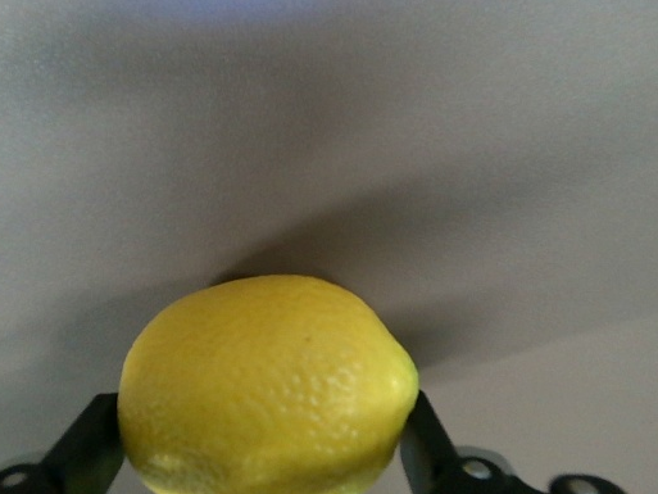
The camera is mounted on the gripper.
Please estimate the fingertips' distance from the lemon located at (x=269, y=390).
Approx. 5.7 cm
